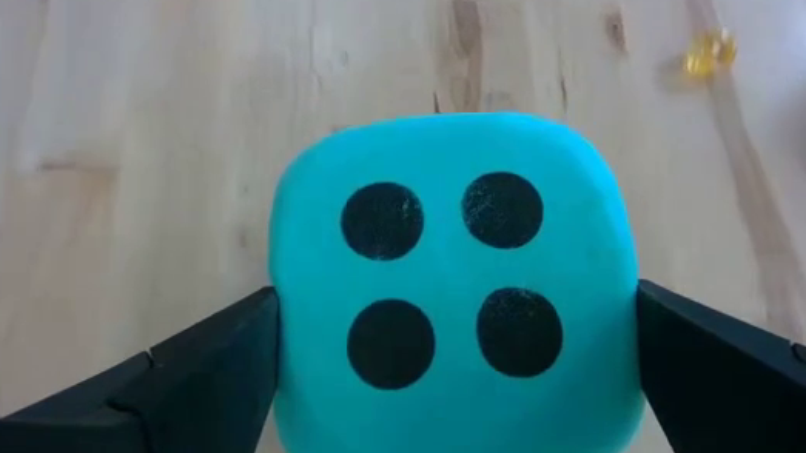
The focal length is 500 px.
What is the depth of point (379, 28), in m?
0.23
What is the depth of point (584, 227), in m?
0.10
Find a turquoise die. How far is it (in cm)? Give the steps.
Position in the image: (453, 259)
Endpoints: (281, 308), (634, 294)
Size in pixels = √((634 - 281)² + (308 - 294)²) = 353 px
Real size ≈ 7.1 cm
Depth = focal length × real size / size in pixels = 500 × 7.1 / 353 = 10.1 cm
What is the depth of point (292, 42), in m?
0.22
